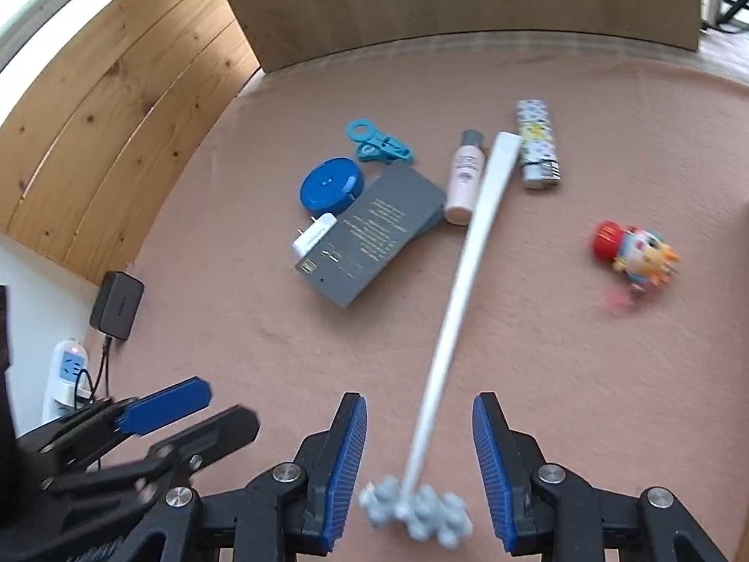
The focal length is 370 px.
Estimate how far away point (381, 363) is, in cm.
20.6
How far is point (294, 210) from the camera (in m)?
0.275
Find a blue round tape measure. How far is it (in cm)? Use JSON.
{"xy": [334, 184], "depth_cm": 25.3}
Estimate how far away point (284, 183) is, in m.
0.293
